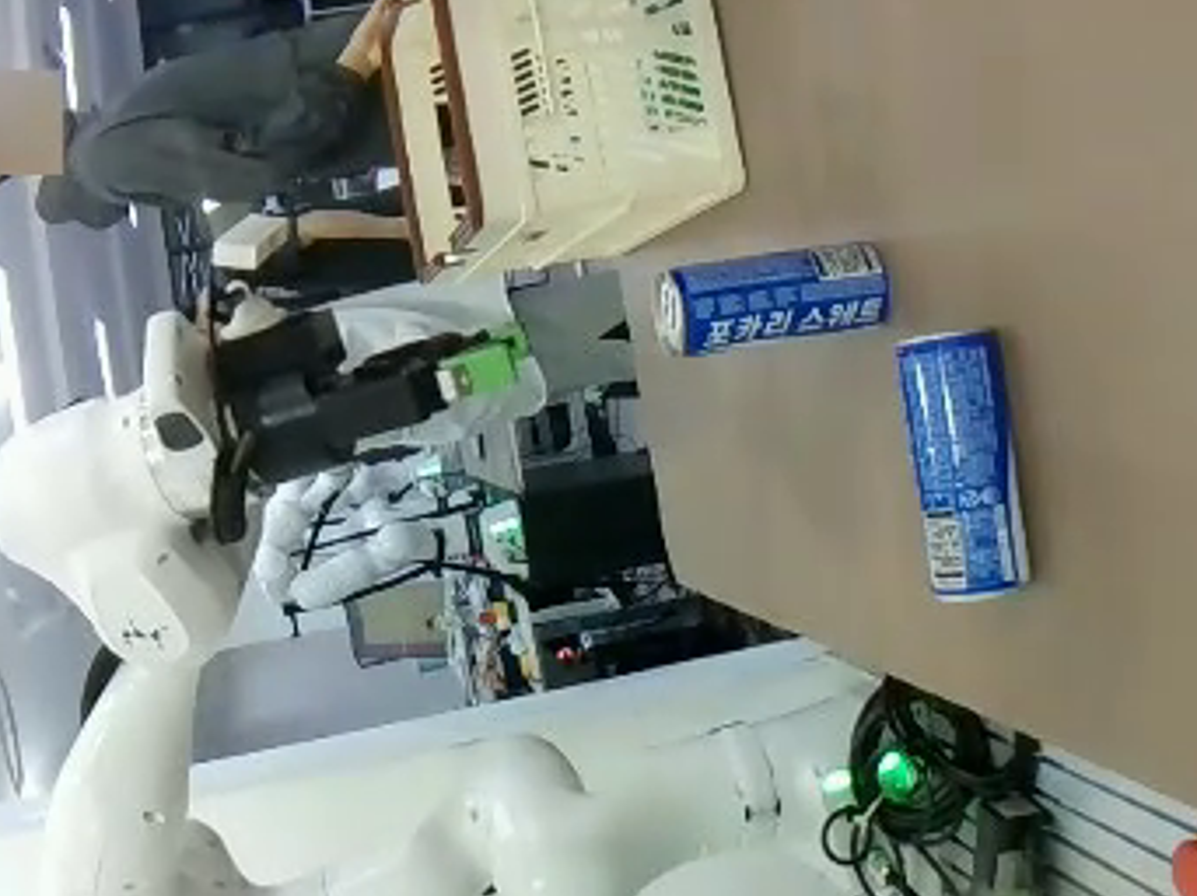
Prompt: Compared to the blue can at pixel (946, 372), does the basket at pixel (558, 92) lie to the left or the right in this wrist-camera image?
Options: right | left
Response: left

Prompt: To get the blue can at pixel (946, 372) onto the basket at pixel (558, 92), is the required image direction down or up?
Options: up | down
Response: up

Prompt: Please say whether the blue can at pixel (946, 372) is narrow enough for gripper fingers that open to 83 mm.
Options: No | Yes
Response: Yes

